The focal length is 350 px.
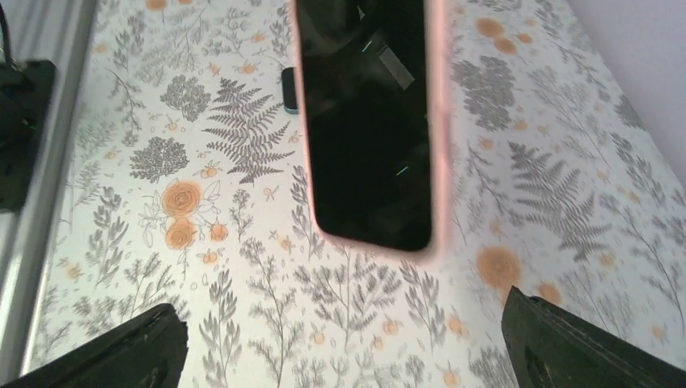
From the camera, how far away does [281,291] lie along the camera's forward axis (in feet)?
1.101

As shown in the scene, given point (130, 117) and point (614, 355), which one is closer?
point (614, 355)

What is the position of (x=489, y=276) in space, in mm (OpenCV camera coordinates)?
(148, 81, 354)

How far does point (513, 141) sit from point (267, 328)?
35.6cm

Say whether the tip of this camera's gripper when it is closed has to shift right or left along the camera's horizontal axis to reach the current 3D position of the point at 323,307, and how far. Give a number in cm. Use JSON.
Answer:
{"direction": "left", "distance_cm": 2.2}

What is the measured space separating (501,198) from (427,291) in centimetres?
14.2

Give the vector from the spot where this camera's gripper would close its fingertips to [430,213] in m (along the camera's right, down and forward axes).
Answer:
(0.031, -0.028, 0.039)

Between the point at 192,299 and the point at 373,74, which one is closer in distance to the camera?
the point at 373,74

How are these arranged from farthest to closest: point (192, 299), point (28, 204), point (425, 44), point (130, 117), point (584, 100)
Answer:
1. point (584, 100)
2. point (130, 117)
3. point (28, 204)
4. point (192, 299)
5. point (425, 44)

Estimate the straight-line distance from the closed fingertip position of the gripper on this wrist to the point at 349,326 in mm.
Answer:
247

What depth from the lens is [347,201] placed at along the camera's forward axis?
6.23 inches

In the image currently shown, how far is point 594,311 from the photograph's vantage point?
1.132ft

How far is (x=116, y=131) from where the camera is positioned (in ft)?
1.309

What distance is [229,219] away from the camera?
1.191 feet

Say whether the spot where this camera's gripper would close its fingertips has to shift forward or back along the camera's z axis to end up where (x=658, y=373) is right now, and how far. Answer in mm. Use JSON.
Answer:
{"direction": "back", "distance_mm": 39}

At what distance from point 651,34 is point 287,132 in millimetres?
479

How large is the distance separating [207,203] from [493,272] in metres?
0.308

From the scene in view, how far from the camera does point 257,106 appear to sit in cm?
42.6

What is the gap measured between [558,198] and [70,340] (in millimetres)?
515

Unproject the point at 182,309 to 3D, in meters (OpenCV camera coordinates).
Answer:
(-0.152, 0.105, 0.323)

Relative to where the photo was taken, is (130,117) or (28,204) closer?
(28,204)

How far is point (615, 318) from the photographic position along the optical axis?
343 mm

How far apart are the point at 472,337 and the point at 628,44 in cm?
45.7

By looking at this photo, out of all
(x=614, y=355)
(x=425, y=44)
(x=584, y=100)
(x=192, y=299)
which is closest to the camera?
(x=614, y=355)

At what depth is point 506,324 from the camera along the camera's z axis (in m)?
0.095

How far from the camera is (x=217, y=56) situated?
0.455 meters

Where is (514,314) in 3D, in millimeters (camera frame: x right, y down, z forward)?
(46, 31, 92)
